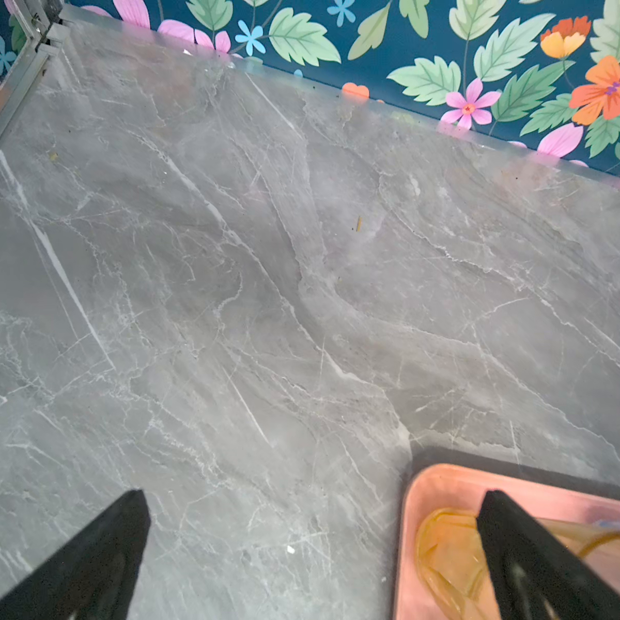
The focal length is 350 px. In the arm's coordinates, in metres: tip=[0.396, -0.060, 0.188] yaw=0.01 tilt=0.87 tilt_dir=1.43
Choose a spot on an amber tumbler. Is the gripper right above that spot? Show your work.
Amber tumbler: at (442, 553)
Spot straight below the gripper: (270, 484)
Error right in the image ≈ 0.123 m
Error up in the image ≈ -0.042 m
Image right, in the arm's axes = (cos(yaw), sin(yaw)) = (cos(0.01), sin(0.01)) = (1.000, 0.010)
Image up, in the arm's axes = (-sin(yaw), cos(yaw)) = (-0.010, 1.000)
Move = error right * image right + error up * image up = 0.123 * (1.000, 0.010) + (-0.042) * (-0.010, 1.000) = (0.123, -0.041) m
Target = tip + move = (0.396, -0.060) + (0.123, -0.041) = (0.519, -0.101) m
Distance to move = sqrt(0.123^2 + (-0.041)^2) = 0.130 m
Lined up (within 0.02 m)? 0.130 >= 0.02, so no
